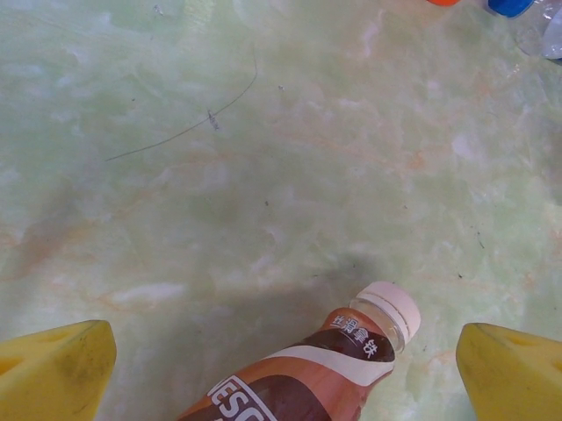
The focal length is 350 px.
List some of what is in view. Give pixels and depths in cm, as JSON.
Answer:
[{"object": "brown coffee bottle", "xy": [325, 373], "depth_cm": 13.4}]

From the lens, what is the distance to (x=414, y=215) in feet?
0.704

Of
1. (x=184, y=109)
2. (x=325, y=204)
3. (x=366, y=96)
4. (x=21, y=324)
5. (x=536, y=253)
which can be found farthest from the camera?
(x=536, y=253)

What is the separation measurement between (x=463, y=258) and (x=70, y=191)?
0.227m

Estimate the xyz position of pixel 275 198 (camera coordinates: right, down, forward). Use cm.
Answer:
(-0.3, -0.6, 18.2)

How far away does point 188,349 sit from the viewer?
15.6cm

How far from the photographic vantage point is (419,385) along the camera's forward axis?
0.197 metres

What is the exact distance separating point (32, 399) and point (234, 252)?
110 mm

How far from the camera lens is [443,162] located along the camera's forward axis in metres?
0.230

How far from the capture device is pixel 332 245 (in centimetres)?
19.0

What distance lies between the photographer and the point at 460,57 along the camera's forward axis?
0.252m

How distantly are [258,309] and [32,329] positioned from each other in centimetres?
9.4

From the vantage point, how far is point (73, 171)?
149 mm

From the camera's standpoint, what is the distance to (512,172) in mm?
255

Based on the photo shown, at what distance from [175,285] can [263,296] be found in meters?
0.043

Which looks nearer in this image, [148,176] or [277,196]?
[148,176]

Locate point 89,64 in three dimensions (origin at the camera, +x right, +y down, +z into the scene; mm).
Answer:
(-89, -67, 158)

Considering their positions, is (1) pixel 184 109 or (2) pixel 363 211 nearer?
(1) pixel 184 109
